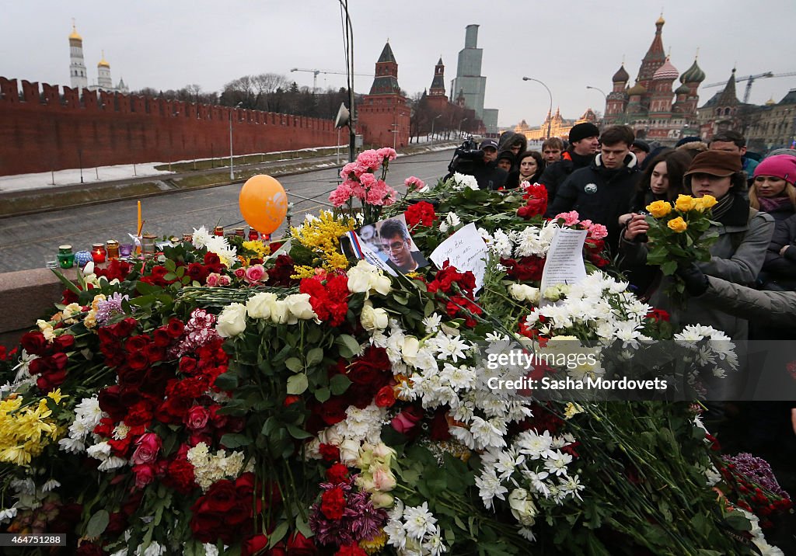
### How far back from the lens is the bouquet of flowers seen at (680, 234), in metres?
1.886 m

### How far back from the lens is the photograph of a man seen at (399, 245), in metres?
2.134 m

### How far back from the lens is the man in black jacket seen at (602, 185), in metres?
3.318 m

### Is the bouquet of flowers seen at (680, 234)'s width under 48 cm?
Yep

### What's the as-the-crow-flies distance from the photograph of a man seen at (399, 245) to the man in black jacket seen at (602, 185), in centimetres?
180.7 cm

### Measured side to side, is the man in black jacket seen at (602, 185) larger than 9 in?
Yep

